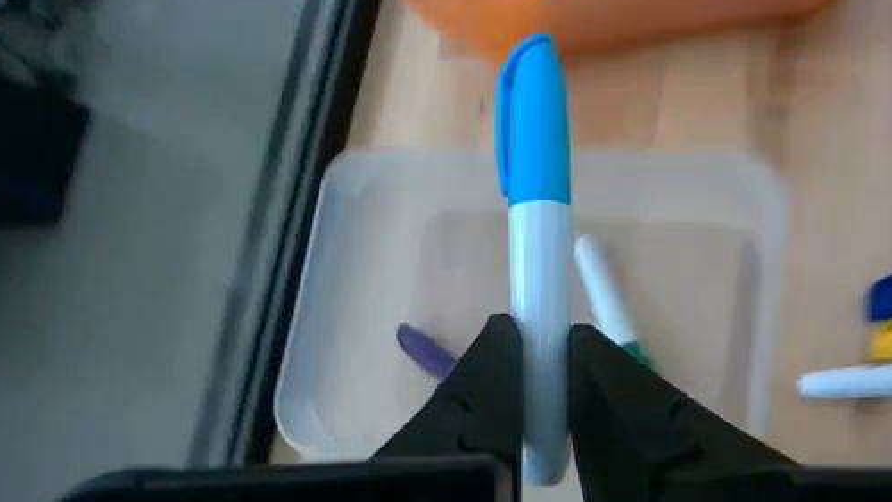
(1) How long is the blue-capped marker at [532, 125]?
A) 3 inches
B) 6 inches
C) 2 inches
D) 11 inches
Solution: A)
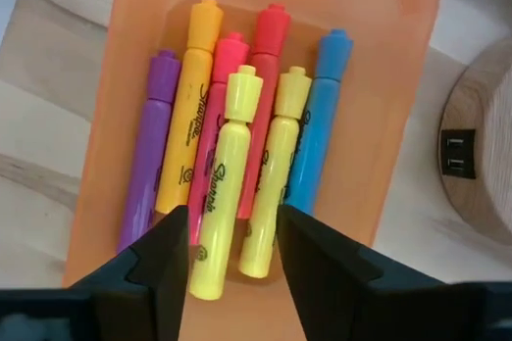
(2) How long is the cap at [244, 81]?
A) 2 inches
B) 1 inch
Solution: B)
